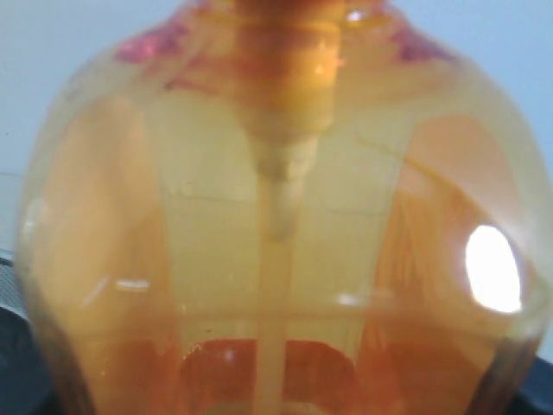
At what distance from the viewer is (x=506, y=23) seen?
31.3 centimetres

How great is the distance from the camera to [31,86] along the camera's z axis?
395 millimetres

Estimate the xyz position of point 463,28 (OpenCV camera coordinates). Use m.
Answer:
(0.140, -0.119, 0.319)

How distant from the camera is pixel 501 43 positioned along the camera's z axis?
321 millimetres

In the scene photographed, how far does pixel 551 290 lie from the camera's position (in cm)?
33.1

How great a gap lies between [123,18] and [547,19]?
32.3cm

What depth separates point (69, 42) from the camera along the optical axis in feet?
1.208

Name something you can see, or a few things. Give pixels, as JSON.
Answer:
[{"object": "bottle", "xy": [285, 225]}]

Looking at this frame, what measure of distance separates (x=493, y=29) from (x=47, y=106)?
0.387m

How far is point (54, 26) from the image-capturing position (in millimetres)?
362

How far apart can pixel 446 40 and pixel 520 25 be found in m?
0.051

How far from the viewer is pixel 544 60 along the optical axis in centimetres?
32.2

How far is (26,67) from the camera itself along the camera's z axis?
38.6 centimetres

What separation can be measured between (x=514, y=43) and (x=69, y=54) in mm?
361

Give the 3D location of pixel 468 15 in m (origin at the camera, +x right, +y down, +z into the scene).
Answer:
(0.142, -0.126, 0.314)
